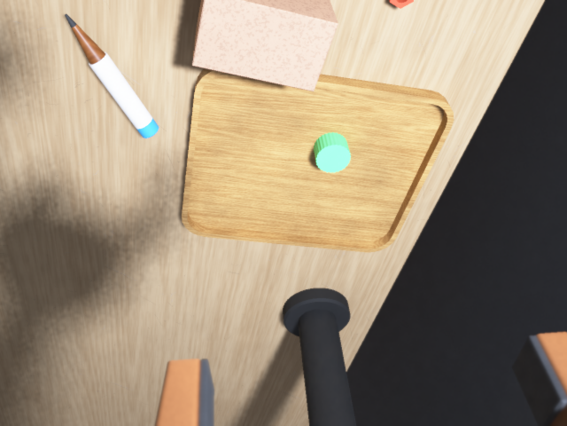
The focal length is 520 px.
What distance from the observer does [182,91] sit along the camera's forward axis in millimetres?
476

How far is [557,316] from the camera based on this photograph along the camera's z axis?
78.3 cm

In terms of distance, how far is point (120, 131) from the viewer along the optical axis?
50.0cm

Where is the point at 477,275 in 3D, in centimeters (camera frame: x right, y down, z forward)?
(36.2, 11.7, 99.7)

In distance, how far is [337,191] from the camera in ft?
1.866

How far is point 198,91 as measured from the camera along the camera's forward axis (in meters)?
0.461

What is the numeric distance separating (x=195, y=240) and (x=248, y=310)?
0.150 meters

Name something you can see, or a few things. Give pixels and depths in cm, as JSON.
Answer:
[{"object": "cap", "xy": [331, 152], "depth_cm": 50.6}, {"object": "box", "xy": [266, 39], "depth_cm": 37.2}, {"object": "marker", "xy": [115, 83], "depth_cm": 44.6}, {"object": "tray", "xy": [278, 171], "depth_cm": 54.4}]

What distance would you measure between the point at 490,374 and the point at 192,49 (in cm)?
77.3

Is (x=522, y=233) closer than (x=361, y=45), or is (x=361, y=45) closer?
(x=361, y=45)

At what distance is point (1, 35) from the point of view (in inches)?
16.83

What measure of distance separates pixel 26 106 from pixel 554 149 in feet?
2.446

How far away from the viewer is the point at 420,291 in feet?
3.985

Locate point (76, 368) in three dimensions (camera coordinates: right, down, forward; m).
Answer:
(-0.314, 0.236, 0.776)

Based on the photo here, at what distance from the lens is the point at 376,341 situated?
143.4cm

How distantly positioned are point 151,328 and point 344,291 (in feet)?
0.890
